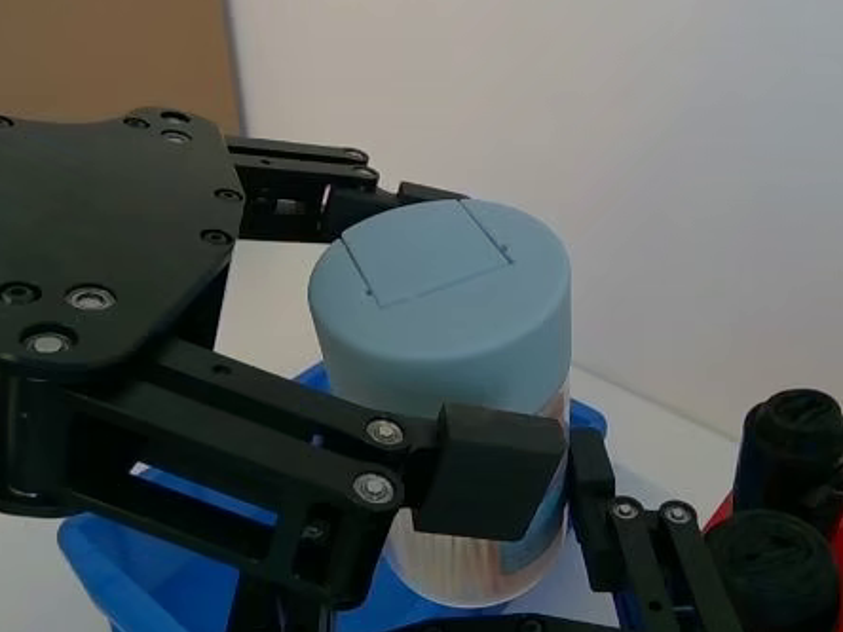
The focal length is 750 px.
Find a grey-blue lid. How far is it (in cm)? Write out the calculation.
Position in the image: (441, 297)
Endpoints: (312, 312), (568, 305)
Size in the image = sqrt((568 - 312)^2 + (312 - 305)^2) = 256 px
Real size: about 4.5 cm
Distance from the camera = focal length * real size / size in the image = 750 * 4.5 / 256 = 13.2 cm
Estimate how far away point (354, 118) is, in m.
0.687
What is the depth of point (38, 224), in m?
0.106
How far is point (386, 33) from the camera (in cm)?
61.4
